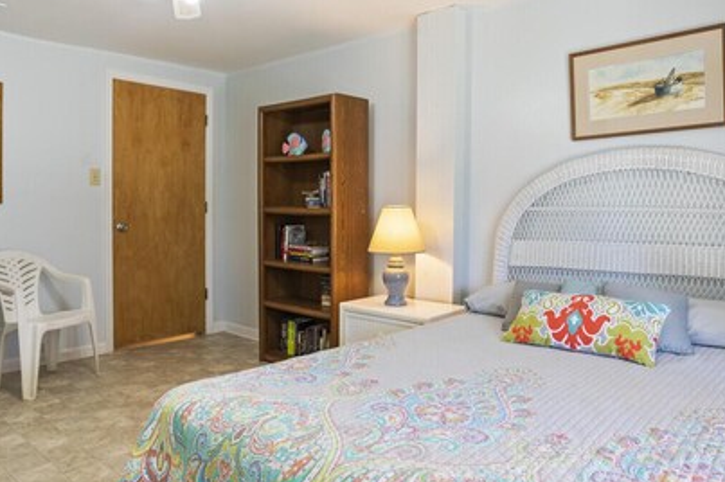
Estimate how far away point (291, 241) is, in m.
4.281
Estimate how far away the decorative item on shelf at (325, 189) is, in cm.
394.1
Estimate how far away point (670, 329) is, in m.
2.271
